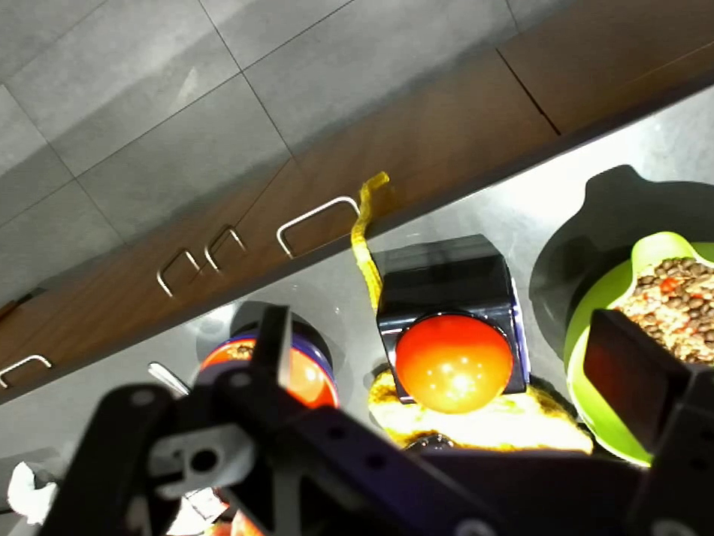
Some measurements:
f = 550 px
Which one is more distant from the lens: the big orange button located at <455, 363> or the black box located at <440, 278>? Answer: The black box.
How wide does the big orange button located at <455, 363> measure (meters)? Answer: 0.092 m.
